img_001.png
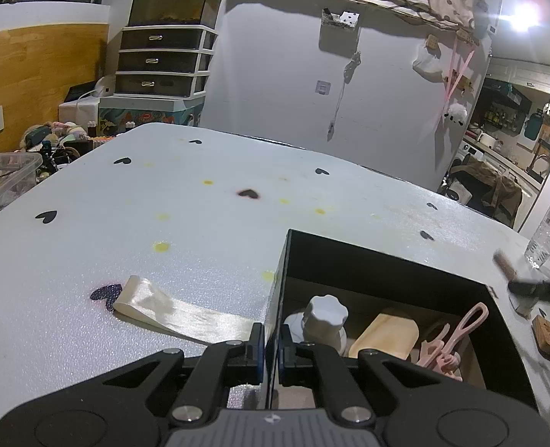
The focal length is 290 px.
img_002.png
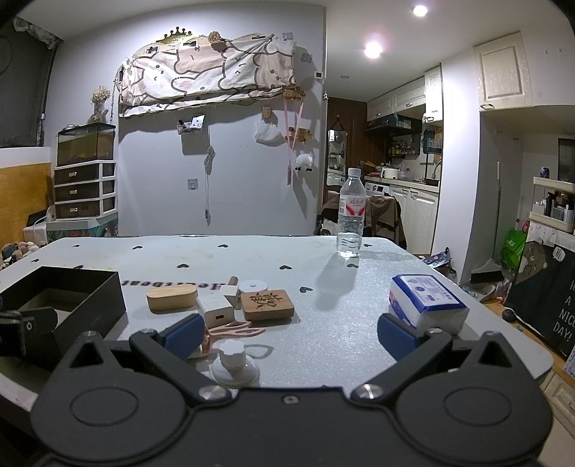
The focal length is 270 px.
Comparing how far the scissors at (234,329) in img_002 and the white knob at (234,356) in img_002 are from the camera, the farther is the scissors.
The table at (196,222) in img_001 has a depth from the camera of thirty-one centimetres.
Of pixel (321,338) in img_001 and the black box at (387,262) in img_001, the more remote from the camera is the black box at (387,262) in img_001.
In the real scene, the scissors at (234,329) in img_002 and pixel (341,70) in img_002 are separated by two hundred sixty-six centimetres, point to point.
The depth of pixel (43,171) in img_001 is fifty-nine centimetres.
